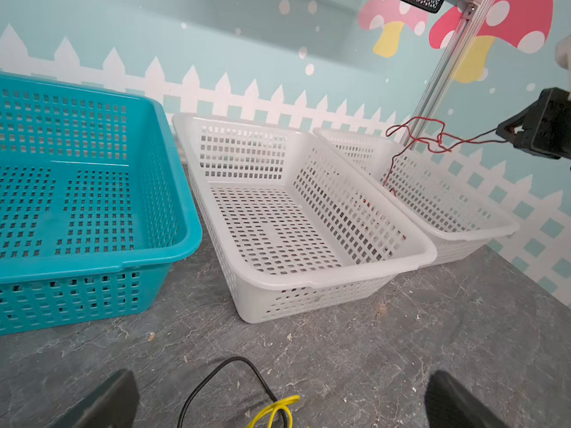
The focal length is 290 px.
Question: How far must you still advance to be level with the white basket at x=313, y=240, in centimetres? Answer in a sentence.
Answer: The along-axis distance from the fingertips to the white basket at x=313, y=240 works out to 34.4 cm.

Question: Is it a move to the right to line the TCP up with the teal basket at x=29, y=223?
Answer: no

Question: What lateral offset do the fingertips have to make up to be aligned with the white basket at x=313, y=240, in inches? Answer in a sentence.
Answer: The left/right displacement of the white basket at x=313, y=240 relative to the tool tip is 2.3 in right.

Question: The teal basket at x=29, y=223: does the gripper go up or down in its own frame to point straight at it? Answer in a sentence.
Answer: To aim directly at the teal basket at x=29, y=223, the end effector must shift, in its own frame, down.

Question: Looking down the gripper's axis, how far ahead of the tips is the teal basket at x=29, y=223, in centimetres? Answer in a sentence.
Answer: For the fingertips to be even with the teal basket at x=29, y=223, the arm must advance 24.2 cm.

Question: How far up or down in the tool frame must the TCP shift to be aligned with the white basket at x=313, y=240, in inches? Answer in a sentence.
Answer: For the arm to point straight at the white basket at x=313, y=240, its up/down shift in the tool frame is 5.8 in down.

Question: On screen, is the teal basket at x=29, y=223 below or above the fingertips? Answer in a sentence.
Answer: In the picture, the teal basket at x=29, y=223 is above the fingertips.

